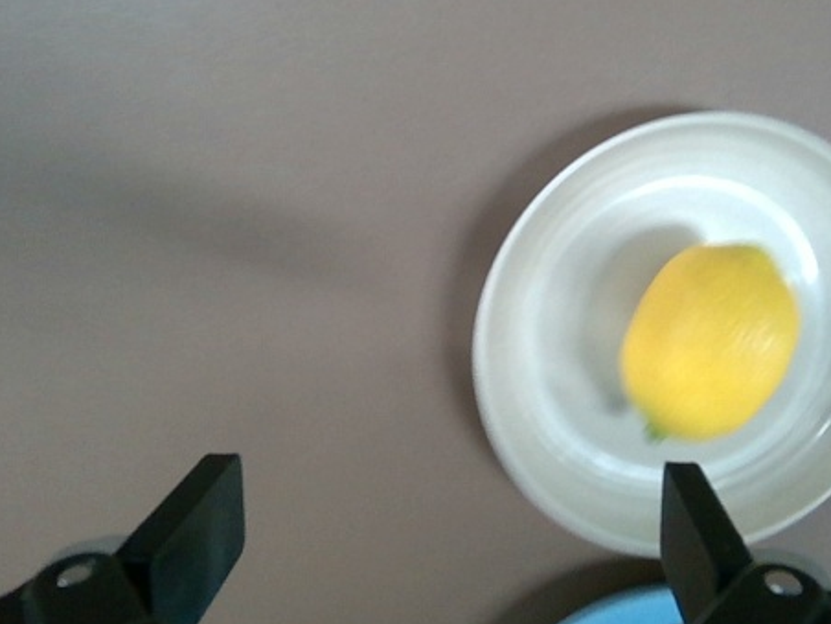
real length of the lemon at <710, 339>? Roughly 8.5 cm at its longest.
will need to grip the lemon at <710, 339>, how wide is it 6.0 cm, roughly.
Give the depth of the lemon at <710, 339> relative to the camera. Approximately 26.7 cm.
